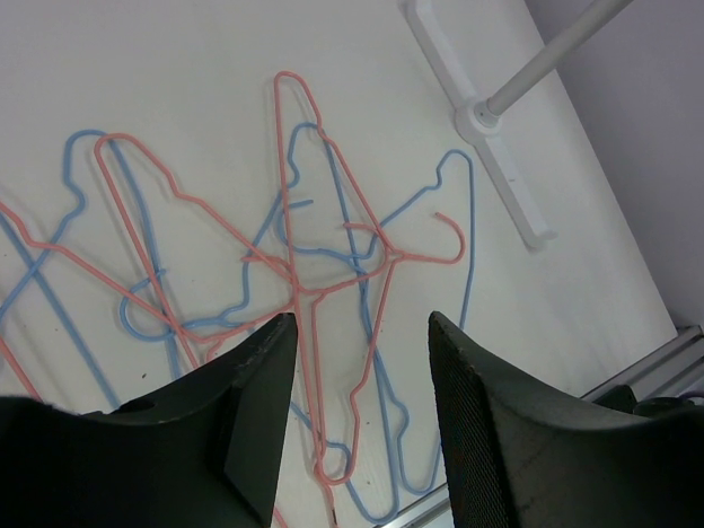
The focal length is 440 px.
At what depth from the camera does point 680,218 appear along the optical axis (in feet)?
2.101

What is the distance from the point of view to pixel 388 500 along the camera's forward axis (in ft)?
1.289

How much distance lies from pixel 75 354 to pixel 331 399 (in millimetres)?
209

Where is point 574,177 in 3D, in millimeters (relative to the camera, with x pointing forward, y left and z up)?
(637, -325, 126)

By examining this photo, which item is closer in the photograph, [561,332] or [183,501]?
[183,501]

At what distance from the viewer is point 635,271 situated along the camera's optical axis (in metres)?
0.634

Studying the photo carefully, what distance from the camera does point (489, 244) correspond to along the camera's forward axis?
53.2cm

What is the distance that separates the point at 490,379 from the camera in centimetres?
8.7

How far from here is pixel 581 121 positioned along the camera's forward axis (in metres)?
0.720

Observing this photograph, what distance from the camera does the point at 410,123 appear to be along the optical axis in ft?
1.759

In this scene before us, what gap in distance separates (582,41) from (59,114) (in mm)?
485

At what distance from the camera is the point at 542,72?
47.0 cm

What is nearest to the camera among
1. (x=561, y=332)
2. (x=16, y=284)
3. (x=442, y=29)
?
(x=16, y=284)

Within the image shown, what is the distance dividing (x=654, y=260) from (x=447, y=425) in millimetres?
725

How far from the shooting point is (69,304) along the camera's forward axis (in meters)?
0.336

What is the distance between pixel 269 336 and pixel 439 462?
366 mm

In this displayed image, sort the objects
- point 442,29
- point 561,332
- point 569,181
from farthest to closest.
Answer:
1. point 569,181
2. point 442,29
3. point 561,332

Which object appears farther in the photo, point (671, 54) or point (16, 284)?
point (671, 54)

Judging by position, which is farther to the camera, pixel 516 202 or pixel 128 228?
pixel 516 202

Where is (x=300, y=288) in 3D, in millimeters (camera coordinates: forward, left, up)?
(413, 48, -23)

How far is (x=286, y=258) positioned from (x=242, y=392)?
0.339 m

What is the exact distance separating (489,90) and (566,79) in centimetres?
20.6

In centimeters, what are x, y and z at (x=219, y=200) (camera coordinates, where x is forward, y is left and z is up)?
(41.0, 12.3, 5.9)
